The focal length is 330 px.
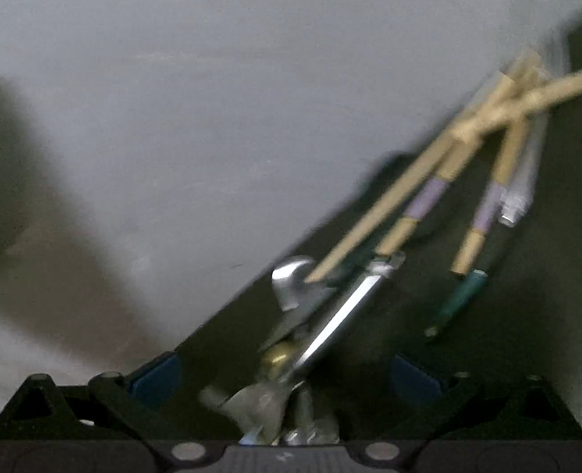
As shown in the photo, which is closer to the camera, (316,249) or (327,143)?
(327,143)

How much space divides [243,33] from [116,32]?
0.255ft

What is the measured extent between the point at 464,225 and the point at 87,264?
0.303 meters

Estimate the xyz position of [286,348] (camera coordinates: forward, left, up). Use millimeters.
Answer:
(209, 3, -74)

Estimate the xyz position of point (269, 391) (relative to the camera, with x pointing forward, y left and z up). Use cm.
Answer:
(18.0, 1.3, -9.1)

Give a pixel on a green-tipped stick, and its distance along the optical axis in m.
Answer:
(460, 298), 0.159 m

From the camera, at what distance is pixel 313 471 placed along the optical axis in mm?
46

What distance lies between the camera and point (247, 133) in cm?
21.9

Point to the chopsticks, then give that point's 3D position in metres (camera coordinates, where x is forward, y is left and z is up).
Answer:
(437,188), at (0.194, -0.092, 0.032)

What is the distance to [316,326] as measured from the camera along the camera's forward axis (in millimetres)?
214

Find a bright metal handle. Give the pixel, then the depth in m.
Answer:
(344, 309), 0.200 m

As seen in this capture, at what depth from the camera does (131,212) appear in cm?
24.0

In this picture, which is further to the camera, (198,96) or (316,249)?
(316,249)

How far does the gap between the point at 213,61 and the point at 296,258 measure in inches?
6.30

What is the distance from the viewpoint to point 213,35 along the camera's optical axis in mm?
170

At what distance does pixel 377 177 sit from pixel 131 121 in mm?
182

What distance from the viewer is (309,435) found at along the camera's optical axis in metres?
0.167

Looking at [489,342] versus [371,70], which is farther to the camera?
[371,70]

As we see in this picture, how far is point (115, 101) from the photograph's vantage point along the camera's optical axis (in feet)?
0.596

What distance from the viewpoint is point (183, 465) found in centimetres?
4.8
